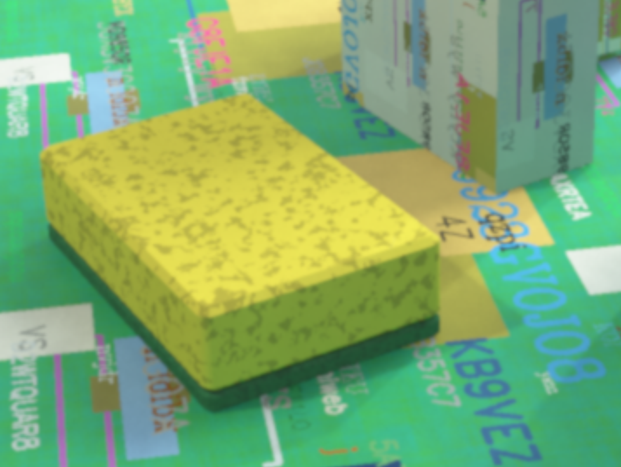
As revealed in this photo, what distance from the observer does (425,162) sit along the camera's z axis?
0.595 m

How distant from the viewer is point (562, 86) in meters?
0.568

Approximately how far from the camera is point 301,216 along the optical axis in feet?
1.640

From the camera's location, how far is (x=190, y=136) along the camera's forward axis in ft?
1.792

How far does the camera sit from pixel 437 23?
1.882ft

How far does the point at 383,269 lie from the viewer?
1.582 ft

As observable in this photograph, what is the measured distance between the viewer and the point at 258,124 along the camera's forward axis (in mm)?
552

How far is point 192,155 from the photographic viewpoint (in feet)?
1.755
